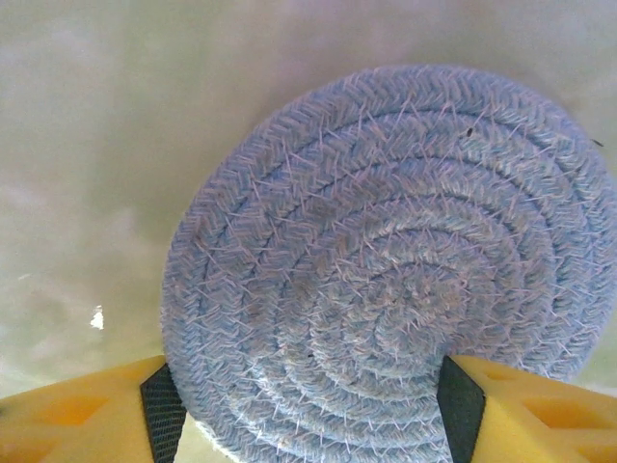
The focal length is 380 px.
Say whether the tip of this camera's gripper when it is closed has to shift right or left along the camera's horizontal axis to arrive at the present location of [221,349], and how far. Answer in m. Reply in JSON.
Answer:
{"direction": "left", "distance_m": 0.020}

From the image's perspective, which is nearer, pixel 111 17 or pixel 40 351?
pixel 111 17

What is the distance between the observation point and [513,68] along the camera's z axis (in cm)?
7.5

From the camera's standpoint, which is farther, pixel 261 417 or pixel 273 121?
pixel 261 417

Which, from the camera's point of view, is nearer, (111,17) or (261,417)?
(111,17)

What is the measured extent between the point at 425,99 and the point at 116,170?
0.200 ft

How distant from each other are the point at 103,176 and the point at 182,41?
30 millimetres

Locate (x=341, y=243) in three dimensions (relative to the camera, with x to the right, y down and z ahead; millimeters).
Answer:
(7, 2, 75)

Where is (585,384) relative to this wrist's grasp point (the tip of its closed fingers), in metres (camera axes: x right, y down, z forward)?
(0.077, 0.013, 0.010)

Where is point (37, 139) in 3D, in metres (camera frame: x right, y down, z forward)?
(-0.052, -0.018, 0.072)

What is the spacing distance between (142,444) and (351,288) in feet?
0.166

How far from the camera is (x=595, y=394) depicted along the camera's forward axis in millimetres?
69

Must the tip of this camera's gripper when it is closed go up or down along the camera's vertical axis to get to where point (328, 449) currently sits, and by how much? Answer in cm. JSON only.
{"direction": "down", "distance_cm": 2.4}

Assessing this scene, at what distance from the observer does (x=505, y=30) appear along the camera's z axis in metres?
0.073

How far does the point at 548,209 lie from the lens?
75 mm

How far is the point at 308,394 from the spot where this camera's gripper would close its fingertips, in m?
0.012

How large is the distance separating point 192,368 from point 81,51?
0.215 ft

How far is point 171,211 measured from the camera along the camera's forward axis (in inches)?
3.12

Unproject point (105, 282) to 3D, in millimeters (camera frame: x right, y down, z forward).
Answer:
(-45, 11, 83)

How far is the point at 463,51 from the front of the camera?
0.073m

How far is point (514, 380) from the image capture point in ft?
0.245

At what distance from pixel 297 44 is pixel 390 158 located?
1.09 inches

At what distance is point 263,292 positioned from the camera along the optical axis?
0.252 feet

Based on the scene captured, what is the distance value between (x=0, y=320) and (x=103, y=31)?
6.7 cm

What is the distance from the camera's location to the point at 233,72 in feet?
0.234
